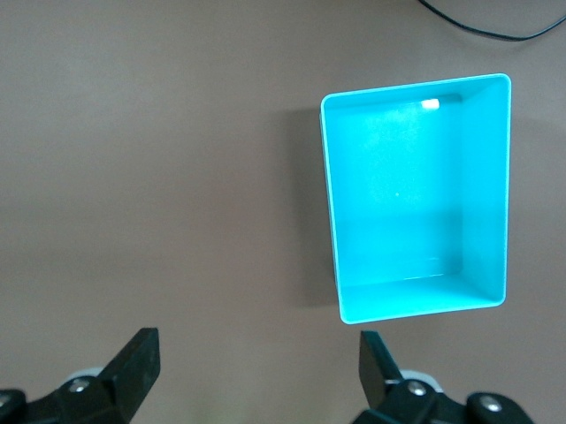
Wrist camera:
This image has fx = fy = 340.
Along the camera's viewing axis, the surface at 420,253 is 57.7 centimetres out.
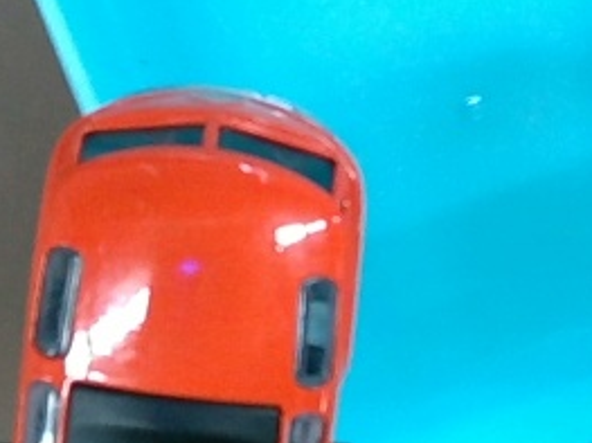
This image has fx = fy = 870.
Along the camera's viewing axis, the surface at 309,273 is 11.9 centimetres out.
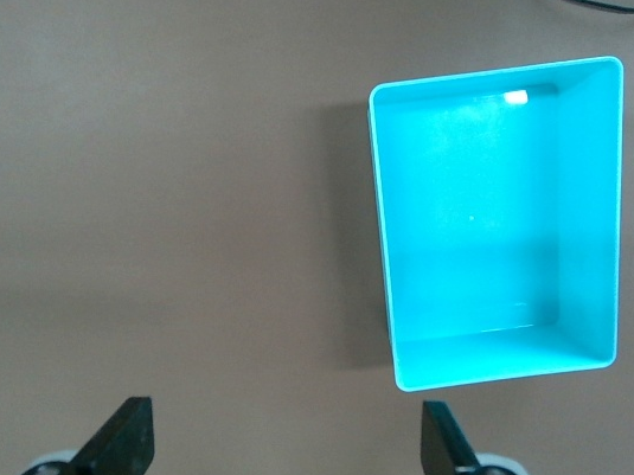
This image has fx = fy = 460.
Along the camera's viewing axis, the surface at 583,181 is 49.6 centimetres out.
